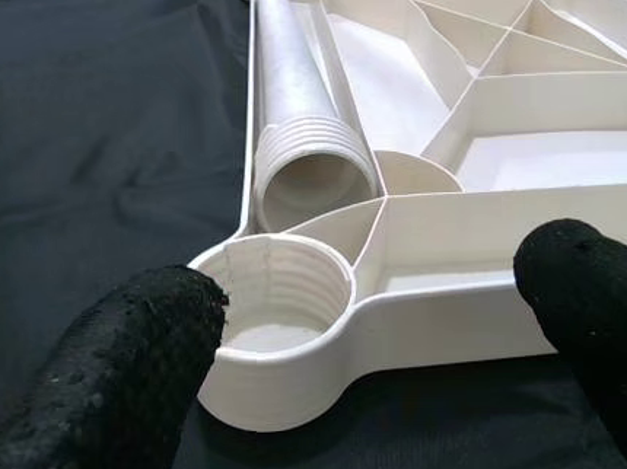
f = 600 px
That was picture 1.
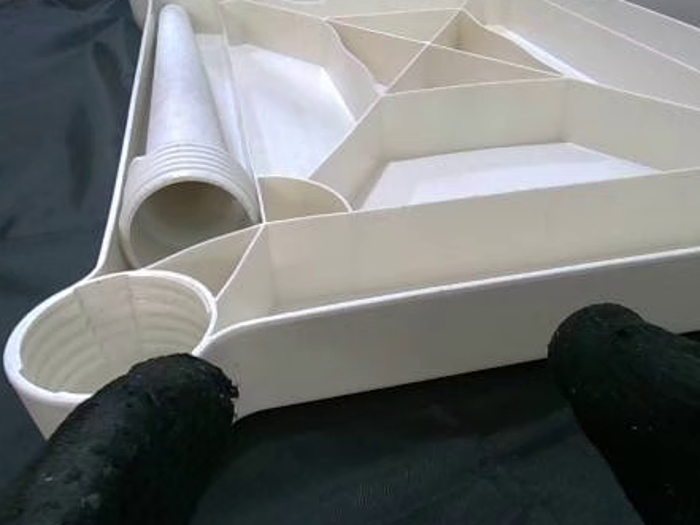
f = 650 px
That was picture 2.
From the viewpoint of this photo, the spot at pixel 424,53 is 38 cm away.
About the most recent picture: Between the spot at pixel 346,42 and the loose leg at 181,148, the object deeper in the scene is the spot at pixel 346,42.
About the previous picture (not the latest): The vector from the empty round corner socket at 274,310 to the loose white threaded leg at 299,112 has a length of 9 cm.
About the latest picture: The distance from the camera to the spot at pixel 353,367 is 18 cm.
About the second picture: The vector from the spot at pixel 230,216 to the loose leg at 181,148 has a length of 3 cm.
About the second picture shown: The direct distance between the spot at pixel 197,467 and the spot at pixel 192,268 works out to 12 cm.
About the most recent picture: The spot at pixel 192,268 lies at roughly 20 cm from the camera.
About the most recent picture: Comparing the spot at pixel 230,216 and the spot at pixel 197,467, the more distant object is the spot at pixel 230,216.
